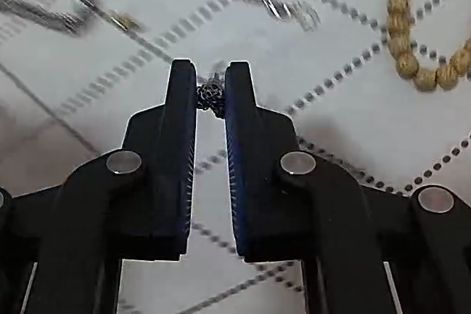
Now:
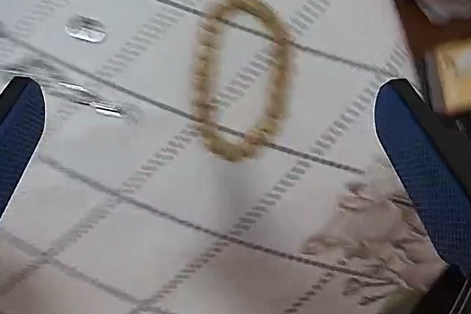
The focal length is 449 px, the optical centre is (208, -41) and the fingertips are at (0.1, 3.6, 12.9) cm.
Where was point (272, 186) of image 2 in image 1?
[469, 130]
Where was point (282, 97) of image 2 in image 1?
out of view
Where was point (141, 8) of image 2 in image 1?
out of view
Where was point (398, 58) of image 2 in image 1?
out of view
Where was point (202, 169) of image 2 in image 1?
[386, 97]
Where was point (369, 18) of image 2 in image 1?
out of view
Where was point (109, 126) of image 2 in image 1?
[272, 29]
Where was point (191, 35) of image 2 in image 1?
out of view
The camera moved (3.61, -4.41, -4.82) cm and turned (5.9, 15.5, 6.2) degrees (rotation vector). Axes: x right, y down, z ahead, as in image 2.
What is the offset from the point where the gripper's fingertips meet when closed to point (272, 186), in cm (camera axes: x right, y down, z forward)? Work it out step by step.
Same point in image 1: (469, 130)
Lens distortion: too large to triangulate
Estimated depth ≈ 21.7 cm
Right of the camera ≈ 3.4 cm
Down from the camera ≈ 12.2 cm
From the fingertips = (right, down, depth) - fingertips = (3.4, 12.2, 21.7) - (0.1, 3.6, 12.9) = (3.3, 8.6, 8.8) cm
Between the fingers? no
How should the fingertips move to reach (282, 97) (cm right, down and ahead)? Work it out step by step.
Same point in image 1: out of view, so can't triangulate
Estimated depth ≈ 23.6 cm
Right of the camera ≈ 4.1 cm
Down from the camera ≈ 7.6 cm
From the fingertips = (right, down, depth) - fingertips = (4.1, 7.6, 23.6) - (0.1, 3.6, 12.9) = (4.0, 4.0, 10.7) cm
Between the fingers? no
